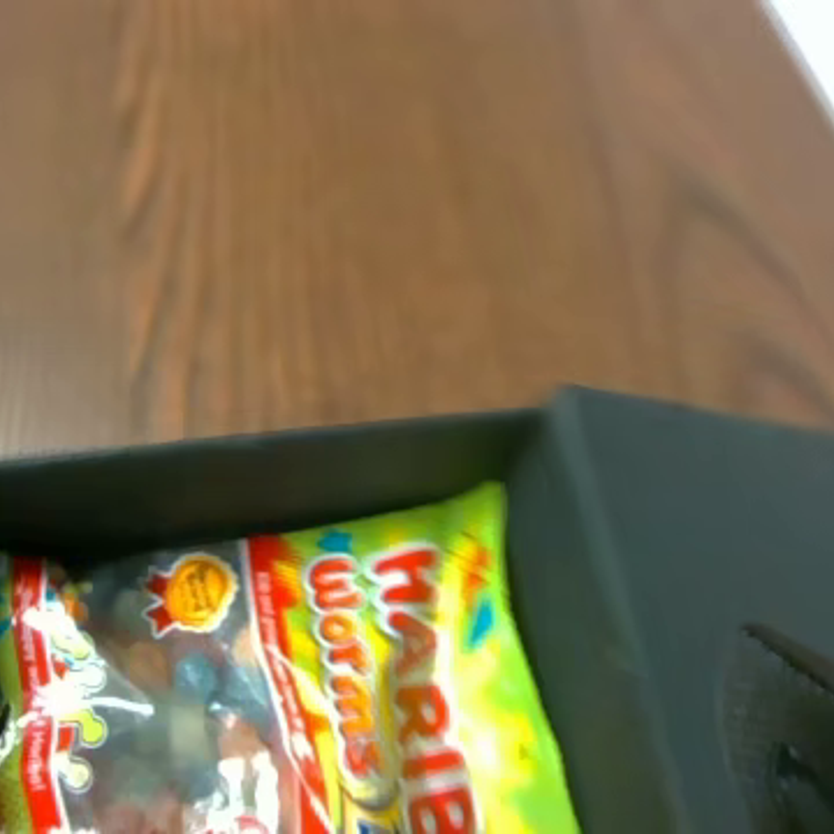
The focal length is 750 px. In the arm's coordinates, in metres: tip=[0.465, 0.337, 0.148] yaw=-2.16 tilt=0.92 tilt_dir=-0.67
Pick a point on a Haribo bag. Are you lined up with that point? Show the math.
Haribo bag: at (267, 684)
Going straight down, the gripper lands at: (302, 755)
Gap right in the picture ≈ -0.011 m
Gap up in the picture ≈ 0.019 m
Picture right, in the arm's axes = (cos(yaw), sin(yaw)) = (cos(-2.16), sin(-2.16)) = (-0.556, -0.831)
Picture up, in the arm's axes = (-sin(yaw), cos(yaw)) = (0.831, -0.556)
Move = gap right · picture right + gap up · picture up = -0.011 · (-0.556, -0.831) + 0.019 · (0.831, -0.556) = (0.022, -0.001) m
Target = tip + move = (0.465, 0.337) + (0.022, -0.001) = (0.487, 0.336) m
Distance to move = √(0.022² + (-0.001)²) = 0.022 m
Lined up (within 0.02 m)? 0.022 ≥ 0.02, so no
